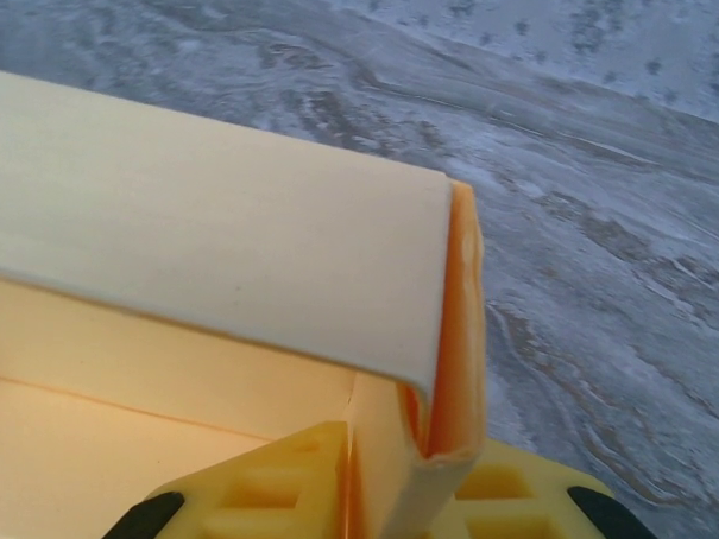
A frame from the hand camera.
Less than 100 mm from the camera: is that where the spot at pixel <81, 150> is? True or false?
True
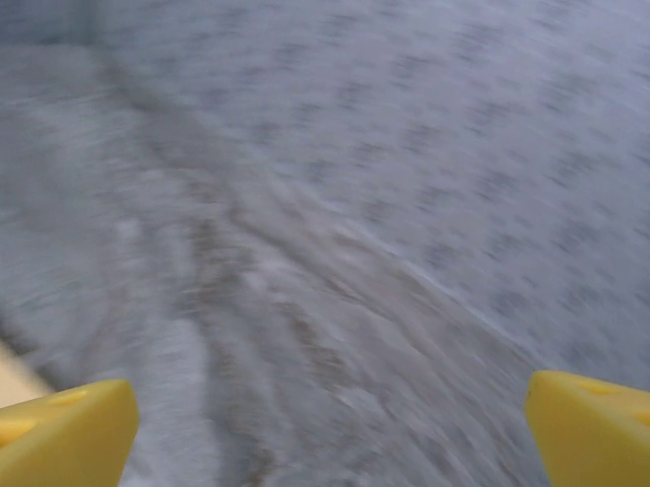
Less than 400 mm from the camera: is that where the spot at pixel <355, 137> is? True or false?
False
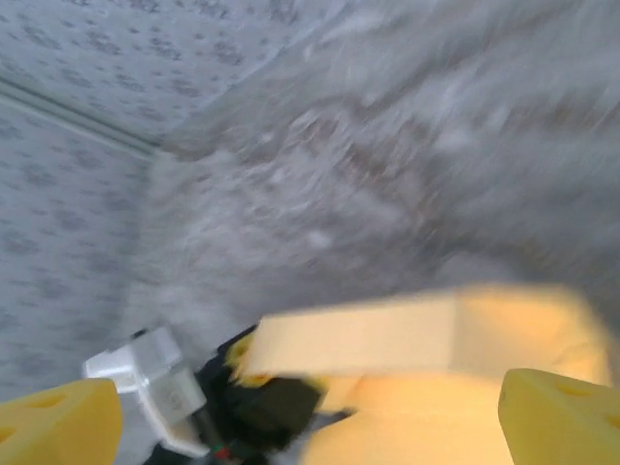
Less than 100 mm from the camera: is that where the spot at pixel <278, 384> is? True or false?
False
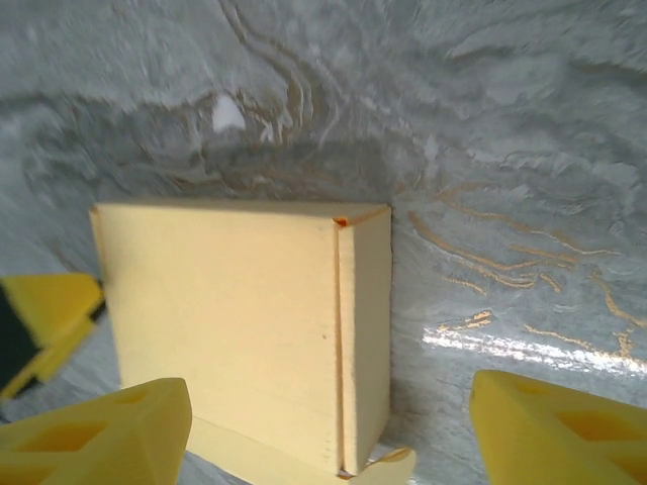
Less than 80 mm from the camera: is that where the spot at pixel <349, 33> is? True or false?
False
